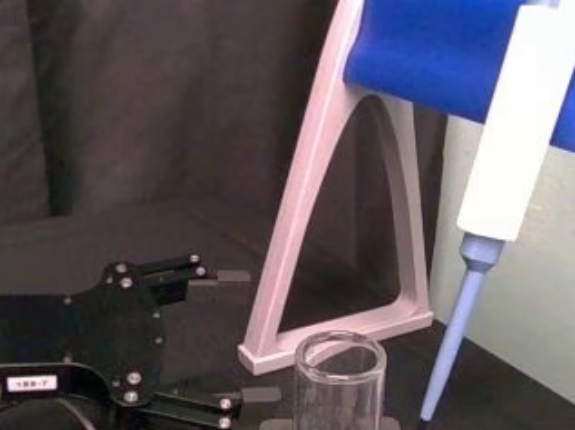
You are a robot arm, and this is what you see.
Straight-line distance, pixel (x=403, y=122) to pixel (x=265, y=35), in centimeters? 33.6 cm.
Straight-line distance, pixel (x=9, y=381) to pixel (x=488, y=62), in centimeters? 27.5 cm.
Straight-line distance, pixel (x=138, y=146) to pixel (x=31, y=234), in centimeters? 15.0 cm.
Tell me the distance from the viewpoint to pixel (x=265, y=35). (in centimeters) 78.5 cm.
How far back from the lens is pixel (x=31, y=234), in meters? 0.705 m.
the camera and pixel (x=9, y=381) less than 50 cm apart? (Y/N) Y.
